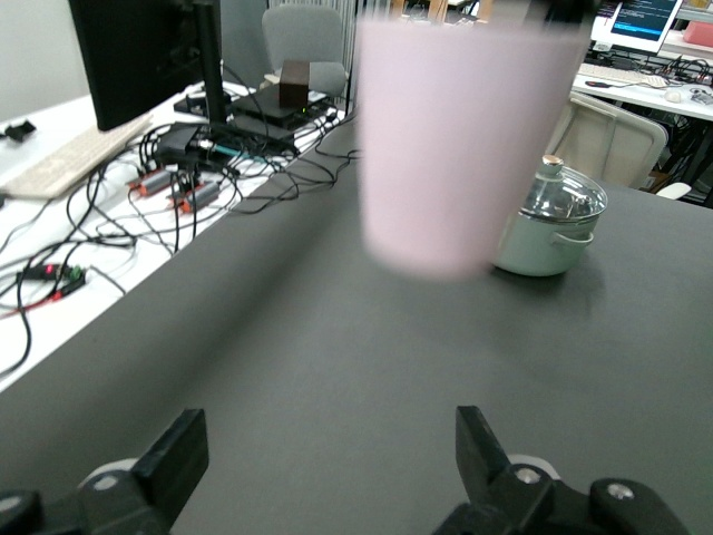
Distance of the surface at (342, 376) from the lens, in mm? 603 millimetres
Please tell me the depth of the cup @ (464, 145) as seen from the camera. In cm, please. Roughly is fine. 24 centimetres
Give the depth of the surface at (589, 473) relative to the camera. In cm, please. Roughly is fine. 53 centimetres
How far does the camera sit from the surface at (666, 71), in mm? 2270 millimetres
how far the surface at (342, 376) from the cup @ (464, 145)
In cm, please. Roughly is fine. 43 centimetres
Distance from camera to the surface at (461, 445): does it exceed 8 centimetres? yes
